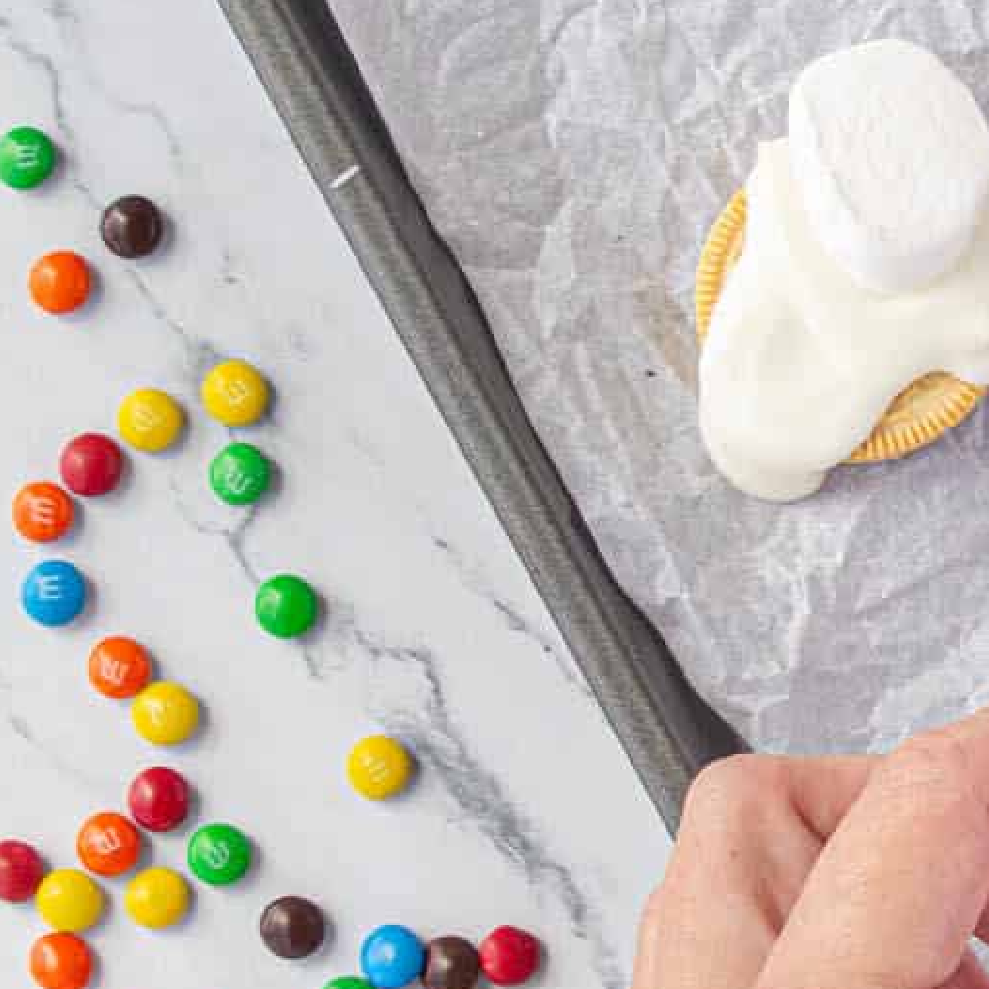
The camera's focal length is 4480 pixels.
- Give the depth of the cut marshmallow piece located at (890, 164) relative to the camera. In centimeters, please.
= 56.1
